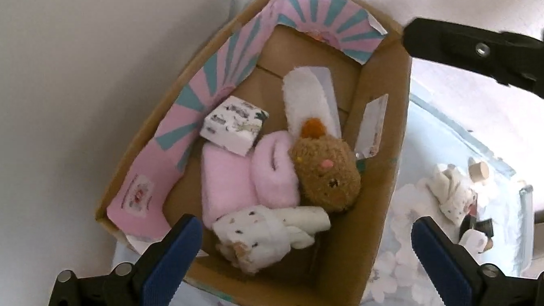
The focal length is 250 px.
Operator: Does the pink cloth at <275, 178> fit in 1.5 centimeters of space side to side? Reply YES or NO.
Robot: NO
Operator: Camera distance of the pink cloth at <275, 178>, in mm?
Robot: Measured from the camera, the pink cloth at <275, 178> is 210 millimeters away.
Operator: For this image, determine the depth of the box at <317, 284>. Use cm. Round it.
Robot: Looking through the camera, the box at <317, 284> is about 21 centimeters away.
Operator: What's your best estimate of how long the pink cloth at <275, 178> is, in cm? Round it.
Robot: The physical length of the pink cloth at <275, 178> comes to roughly 7 centimeters.
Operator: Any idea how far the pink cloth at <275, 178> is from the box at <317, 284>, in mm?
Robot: A straight line from the pink cloth at <275, 178> to the box at <317, 284> would be 106 millimeters long.
